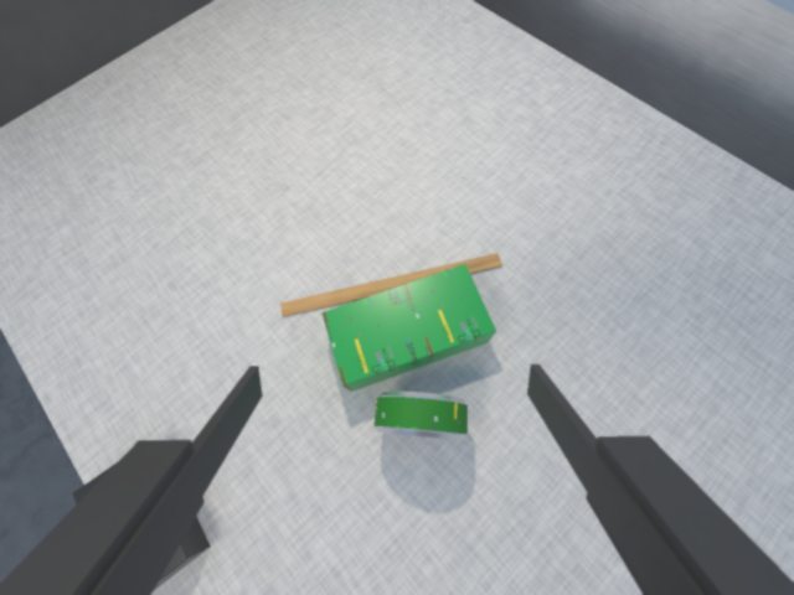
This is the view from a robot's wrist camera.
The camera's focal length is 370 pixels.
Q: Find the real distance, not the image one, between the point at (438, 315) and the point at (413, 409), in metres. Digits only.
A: 0.101
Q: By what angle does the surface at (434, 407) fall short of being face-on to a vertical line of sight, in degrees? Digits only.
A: 15
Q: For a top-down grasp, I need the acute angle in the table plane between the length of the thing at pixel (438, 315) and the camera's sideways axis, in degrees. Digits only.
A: 19
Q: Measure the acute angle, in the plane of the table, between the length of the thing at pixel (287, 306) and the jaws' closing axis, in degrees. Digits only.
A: 12
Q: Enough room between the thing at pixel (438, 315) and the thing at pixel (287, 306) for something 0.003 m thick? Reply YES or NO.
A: YES
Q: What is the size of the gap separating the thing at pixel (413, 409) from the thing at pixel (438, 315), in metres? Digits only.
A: 0.018
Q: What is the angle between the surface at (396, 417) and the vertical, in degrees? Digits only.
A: 60
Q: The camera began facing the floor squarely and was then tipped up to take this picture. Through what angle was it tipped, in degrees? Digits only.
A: 21
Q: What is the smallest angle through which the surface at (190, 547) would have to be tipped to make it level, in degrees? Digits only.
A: 90
